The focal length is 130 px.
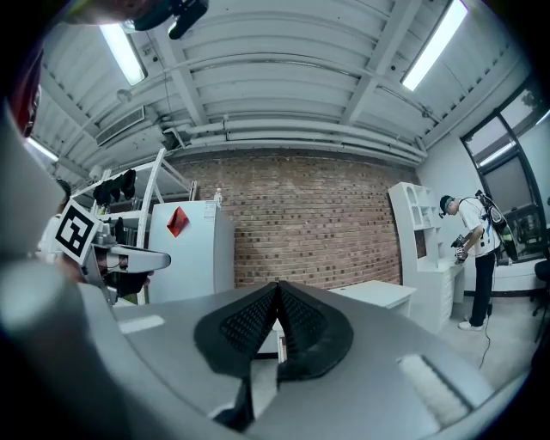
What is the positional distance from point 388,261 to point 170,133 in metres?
3.299

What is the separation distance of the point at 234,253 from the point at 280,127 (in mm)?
1535

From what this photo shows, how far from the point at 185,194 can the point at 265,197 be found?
95.2 cm

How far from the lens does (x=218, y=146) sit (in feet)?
5.273

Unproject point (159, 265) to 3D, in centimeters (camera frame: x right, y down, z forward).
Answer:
(-19.9, 8.2, 16.9)

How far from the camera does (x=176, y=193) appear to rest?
1.340 meters

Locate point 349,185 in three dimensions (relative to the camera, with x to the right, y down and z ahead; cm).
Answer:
(95.8, -43.0, 156.3)

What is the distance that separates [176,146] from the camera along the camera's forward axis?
1.481 m

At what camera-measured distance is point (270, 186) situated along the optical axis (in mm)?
1490

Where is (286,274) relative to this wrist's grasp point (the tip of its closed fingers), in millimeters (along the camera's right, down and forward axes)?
(108, 526, 1153)

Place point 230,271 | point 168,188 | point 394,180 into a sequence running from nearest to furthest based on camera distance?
point 230,271 → point 168,188 → point 394,180

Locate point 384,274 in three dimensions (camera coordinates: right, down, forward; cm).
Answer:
(136.2, 71.9, 128.9)

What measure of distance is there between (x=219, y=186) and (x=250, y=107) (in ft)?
3.579

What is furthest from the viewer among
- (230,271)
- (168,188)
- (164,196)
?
(164,196)

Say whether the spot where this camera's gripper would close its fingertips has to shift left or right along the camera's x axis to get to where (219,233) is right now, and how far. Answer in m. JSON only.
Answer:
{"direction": "left", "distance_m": 0.376}

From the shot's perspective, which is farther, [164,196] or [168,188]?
[164,196]

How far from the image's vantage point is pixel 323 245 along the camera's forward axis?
1353mm

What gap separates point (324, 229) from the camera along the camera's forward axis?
4.588 ft

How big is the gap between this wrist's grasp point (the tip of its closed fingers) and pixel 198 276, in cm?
76.2

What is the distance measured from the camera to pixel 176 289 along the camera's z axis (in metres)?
0.620

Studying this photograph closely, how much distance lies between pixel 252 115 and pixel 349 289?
7.773 ft

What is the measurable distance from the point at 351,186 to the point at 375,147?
74.6 centimetres

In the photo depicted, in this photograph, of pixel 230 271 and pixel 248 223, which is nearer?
pixel 230 271

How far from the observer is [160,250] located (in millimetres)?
666

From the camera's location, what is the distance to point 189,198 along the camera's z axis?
1.312m

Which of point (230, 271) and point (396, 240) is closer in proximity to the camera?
point (230, 271)

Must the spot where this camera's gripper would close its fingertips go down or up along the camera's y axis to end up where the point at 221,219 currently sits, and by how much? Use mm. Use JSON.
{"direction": "up", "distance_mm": 40}
